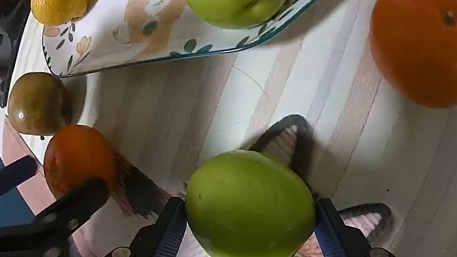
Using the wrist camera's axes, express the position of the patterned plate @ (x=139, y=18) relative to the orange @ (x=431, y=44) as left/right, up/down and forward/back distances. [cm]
15.0 left, 5.3 up, 9.0 forward
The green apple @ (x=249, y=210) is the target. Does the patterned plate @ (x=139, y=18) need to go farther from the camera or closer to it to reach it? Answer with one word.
closer
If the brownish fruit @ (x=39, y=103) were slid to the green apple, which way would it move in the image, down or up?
down
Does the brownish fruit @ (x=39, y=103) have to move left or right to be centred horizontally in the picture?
right
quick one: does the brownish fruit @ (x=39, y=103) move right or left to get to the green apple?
right
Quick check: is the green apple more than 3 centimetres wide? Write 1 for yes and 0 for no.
1
